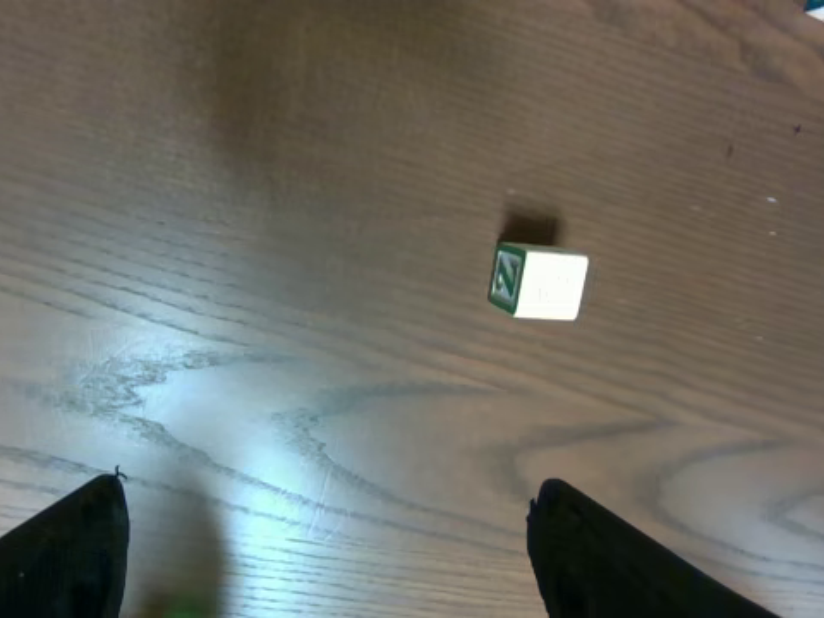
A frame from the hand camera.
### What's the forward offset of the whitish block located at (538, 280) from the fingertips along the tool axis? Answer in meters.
Estimated 0.151m.

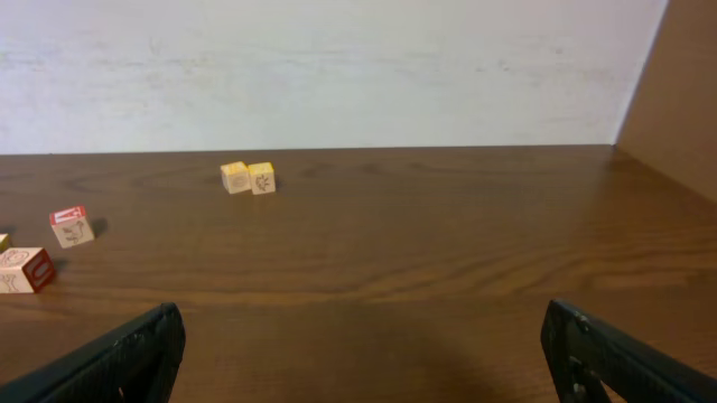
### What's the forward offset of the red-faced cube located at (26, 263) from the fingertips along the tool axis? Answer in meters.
Estimated 0.186m.

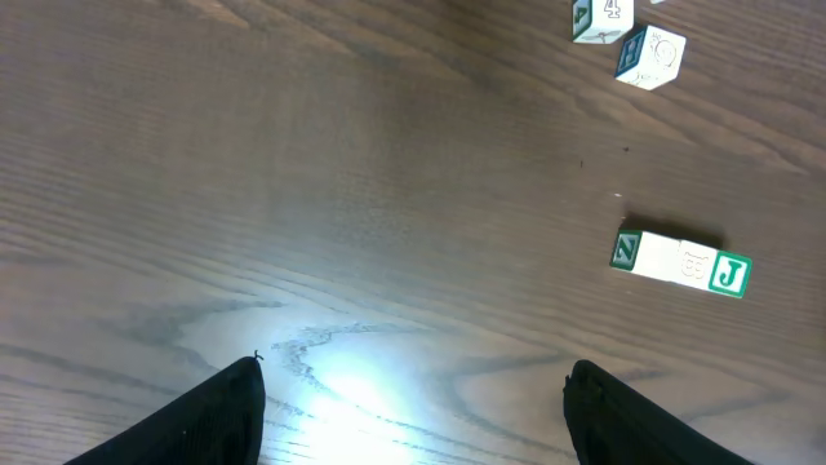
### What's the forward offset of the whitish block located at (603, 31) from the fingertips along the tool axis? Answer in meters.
Estimated 0.254m.

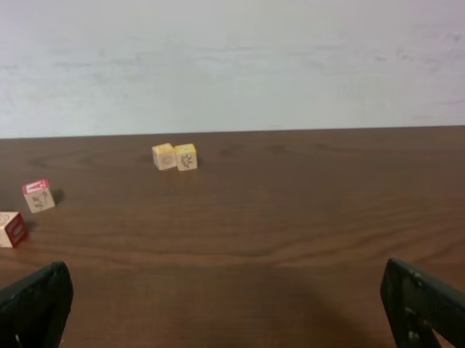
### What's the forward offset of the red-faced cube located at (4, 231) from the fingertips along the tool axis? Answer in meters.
Estimated 0.209m.

